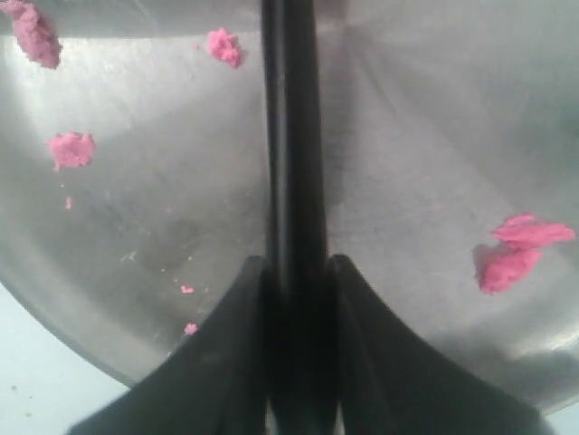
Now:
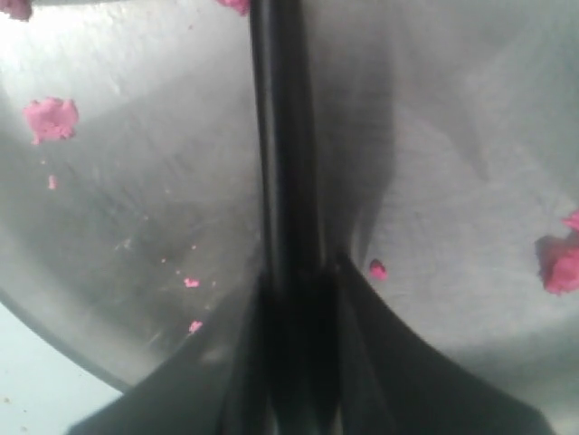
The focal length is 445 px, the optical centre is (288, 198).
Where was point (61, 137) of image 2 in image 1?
[79, 165]
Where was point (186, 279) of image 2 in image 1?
[183, 286]
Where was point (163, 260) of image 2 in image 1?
[162, 270]
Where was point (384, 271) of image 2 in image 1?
hidden
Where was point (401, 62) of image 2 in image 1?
[360, 107]
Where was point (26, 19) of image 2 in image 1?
[54, 67]
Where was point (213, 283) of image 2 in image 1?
[206, 289]
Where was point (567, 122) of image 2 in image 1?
[491, 155]
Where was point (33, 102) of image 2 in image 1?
[57, 135]
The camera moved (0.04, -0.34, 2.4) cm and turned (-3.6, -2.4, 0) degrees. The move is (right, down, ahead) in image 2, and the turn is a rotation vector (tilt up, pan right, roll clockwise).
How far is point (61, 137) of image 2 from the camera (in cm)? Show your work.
Match in image 1: (79, 165)
Lens distortion: small
Corrected for the turn = (79, 165) rotated by (3.6, 2.4, 0) degrees = (100, 138)
Disparity in x = 100 - 61 = 39 px
Pixels from centre = 100 - 288 = -188 px
Depth = (focal length * move right - pixels from centre * move ahead) / disparity = (445 * 0.04 - (-188) * 2.4) / 39 = (17.8 - (-451.2)) / 39 = 469 / 39 = 12.0 cm
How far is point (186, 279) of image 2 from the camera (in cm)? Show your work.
Match in image 1: (183, 286)
Lens distortion: small
Corrected for the turn = (183, 286) rotated by (3.6, 2.4, 0) degrees = (203, 257)
Disparity in y = 257 - 279 = -22 px
Pixels from centre = 257 - 198 = 59 px
Depth = (focal length * move down - pixels from centre * move ahead) / disparity = (445 * (-0.34) - 59 * 2.4) / (-22) = (-151.3 - 141.6) / (-22) = -292.9 / (-22) = 13.3 cm
